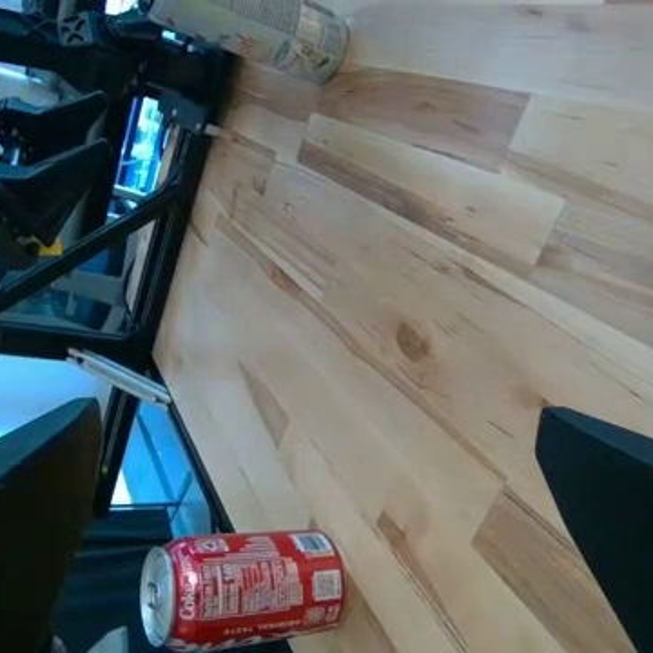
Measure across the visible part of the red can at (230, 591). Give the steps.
Real span ≈ 12.9 cm
Edges: (142, 596), (343, 586)
Span in the image = √((343 − 142)² + (596 − 586)²) = 201 px
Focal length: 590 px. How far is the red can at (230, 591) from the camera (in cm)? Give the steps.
Distance = focal length × real span ÷ span in the image = 590 × 12.9 ÷ 201 = 37.9 cm
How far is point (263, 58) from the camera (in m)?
0.46
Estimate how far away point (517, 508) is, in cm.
28.5
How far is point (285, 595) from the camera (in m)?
0.36
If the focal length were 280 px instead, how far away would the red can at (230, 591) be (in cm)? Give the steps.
Distance = focal length × real span ÷ span in the image = 280 × 12.9 ÷ 201 = 18.0 cm
